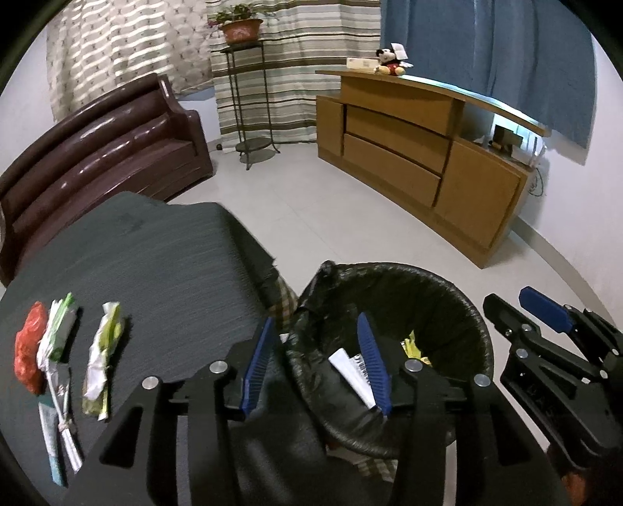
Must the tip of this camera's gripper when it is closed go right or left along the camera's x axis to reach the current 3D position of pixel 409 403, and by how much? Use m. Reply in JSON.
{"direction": "right", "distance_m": 0.029}

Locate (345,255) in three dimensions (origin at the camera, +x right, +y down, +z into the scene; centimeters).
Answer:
(11.7, -2.7, 95.6)

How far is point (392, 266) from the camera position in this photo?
293 mm

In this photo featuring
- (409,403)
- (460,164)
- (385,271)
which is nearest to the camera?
(409,403)

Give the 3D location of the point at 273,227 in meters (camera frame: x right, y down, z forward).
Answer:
(-0.198, -0.164, 1.102)

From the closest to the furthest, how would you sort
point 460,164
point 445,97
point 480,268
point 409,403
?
point 409,403
point 445,97
point 460,164
point 480,268

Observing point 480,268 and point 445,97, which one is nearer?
point 445,97

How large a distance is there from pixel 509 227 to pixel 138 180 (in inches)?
78.07

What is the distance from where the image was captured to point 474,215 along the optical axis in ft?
2.519

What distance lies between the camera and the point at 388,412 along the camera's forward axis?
0.061m

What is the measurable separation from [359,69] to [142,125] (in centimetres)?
157.8

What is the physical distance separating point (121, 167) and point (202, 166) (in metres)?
0.615

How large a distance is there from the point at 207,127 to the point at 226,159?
415mm

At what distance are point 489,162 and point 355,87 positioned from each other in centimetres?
70.2

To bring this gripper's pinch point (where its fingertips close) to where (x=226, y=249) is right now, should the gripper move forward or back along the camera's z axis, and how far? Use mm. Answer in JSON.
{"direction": "forward", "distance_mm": 61}

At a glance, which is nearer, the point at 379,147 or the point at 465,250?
the point at 465,250

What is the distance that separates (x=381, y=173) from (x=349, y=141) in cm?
27.6

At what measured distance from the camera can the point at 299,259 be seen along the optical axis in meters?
0.958

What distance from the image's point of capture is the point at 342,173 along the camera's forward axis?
1.413 metres

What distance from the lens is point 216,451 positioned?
0.041m

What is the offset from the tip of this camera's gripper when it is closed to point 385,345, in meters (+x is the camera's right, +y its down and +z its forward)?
(0.028, -0.002, -0.042)

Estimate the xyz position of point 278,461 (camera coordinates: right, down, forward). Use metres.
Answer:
(-0.019, 0.099, 0.087)

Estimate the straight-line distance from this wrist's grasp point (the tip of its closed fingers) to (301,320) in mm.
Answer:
121

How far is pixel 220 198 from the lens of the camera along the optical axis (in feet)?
4.262

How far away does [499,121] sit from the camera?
0.743m

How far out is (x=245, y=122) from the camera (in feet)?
5.209
